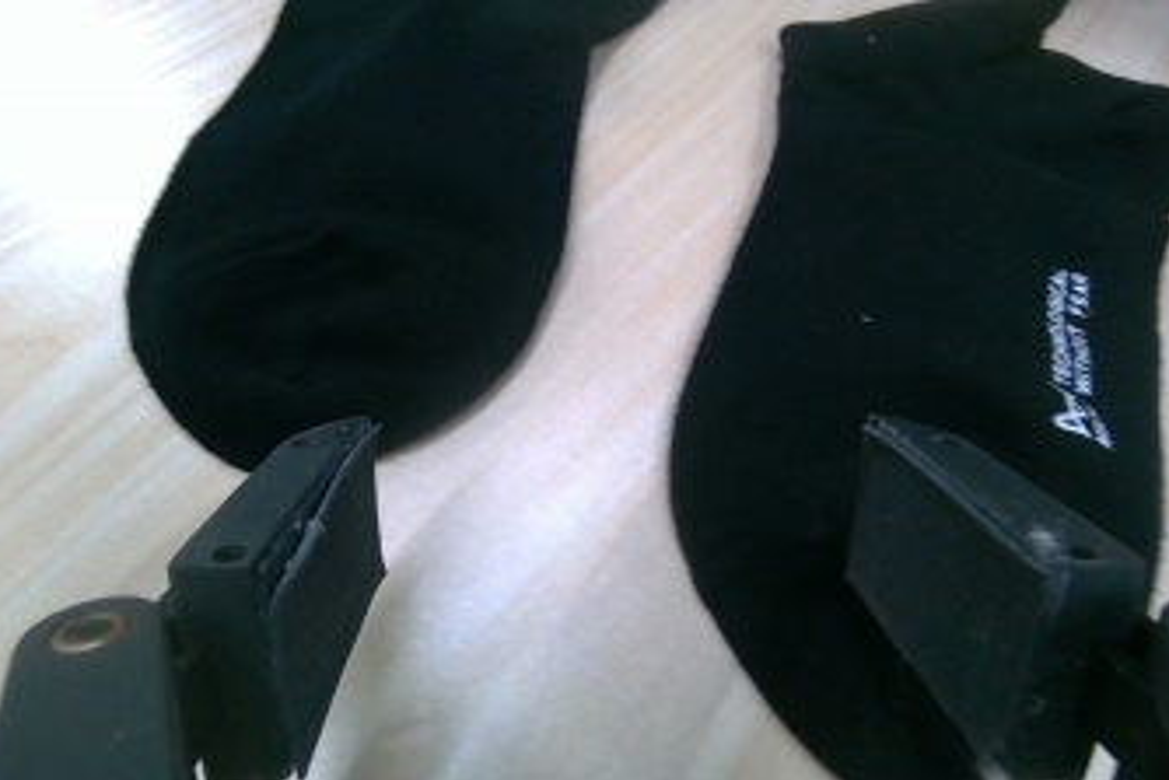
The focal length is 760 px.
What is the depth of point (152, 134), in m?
0.168
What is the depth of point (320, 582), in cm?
7.7
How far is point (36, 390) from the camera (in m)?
0.133
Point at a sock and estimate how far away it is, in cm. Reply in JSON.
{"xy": [936, 299], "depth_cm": 15.1}
